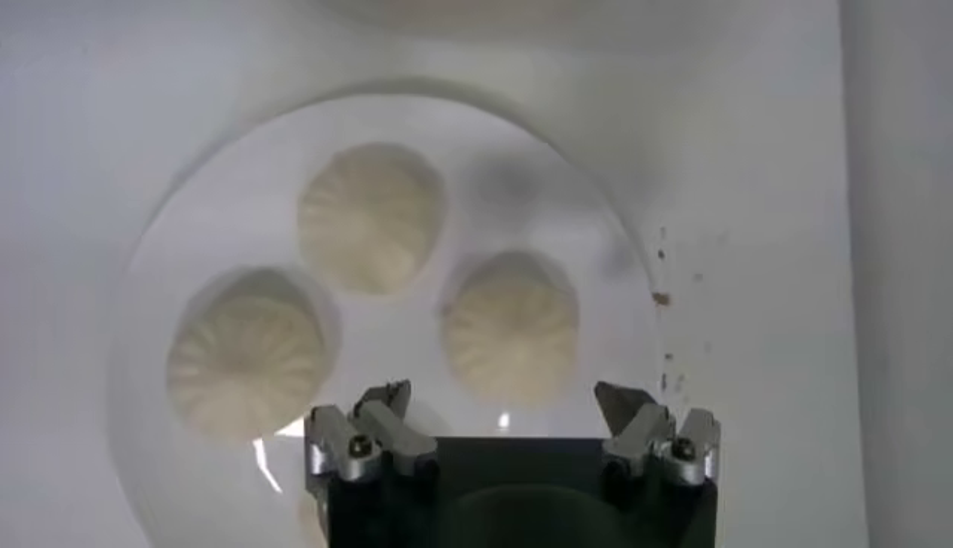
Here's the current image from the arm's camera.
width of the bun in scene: 9cm.
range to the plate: 27cm.
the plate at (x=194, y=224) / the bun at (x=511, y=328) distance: 19cm.
